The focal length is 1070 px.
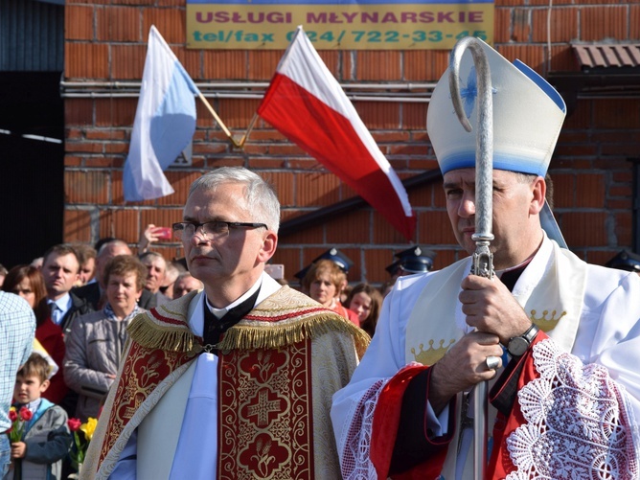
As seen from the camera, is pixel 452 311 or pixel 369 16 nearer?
pixel 452 311

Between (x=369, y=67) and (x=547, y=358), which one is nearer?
(x=547, y=358)

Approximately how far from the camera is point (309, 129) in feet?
27.1

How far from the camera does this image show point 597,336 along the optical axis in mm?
2865

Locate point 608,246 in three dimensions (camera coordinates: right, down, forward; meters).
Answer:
(2.47, 0.06, 9.11)

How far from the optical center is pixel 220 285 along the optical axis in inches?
143

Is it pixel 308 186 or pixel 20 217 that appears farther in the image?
pixel 20 217

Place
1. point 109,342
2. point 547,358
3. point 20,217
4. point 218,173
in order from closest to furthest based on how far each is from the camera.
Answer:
1. point 547,358
2. point 218,173
3. point 109,342
4. point 20,217

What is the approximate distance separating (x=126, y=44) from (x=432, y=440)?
23.2ft

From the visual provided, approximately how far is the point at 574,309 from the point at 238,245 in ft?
3.86

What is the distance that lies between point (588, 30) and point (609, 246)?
187 centimetres

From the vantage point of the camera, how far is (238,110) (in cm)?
925

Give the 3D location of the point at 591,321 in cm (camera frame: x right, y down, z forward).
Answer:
(74, 22, 291)

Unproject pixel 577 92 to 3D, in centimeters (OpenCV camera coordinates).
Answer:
(210, -121, 873)

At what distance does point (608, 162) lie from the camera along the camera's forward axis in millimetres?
9129

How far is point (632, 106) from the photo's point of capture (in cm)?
913

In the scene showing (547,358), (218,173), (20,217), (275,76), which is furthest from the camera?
(20,217)

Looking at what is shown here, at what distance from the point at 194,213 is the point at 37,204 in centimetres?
1123

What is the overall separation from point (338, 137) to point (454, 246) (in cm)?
165

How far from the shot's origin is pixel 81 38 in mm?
9236

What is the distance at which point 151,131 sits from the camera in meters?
8.56

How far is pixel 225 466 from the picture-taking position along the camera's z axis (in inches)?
137

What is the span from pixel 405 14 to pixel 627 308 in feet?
21.7
